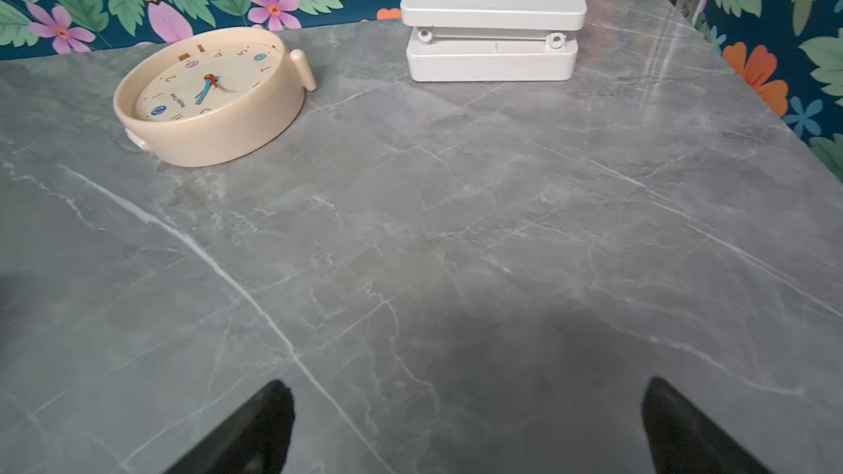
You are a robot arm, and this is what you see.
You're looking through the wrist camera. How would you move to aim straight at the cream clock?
About 178 millimetres to the left and 28 millimetres up.
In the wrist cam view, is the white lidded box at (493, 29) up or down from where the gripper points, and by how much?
Roughly 73 millimetres up.
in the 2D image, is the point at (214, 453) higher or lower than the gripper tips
In the 2D image, the point at (214, 453) appears lower than the gripper tips.
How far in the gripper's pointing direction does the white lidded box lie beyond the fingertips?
Around 225 millimetres to go.
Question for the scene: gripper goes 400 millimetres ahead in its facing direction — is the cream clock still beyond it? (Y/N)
N.
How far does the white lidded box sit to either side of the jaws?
About 27 millimetres to the right.
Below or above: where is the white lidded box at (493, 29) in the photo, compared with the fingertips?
In the photo, the white lidded box at (493, 29) is above the fingertips.
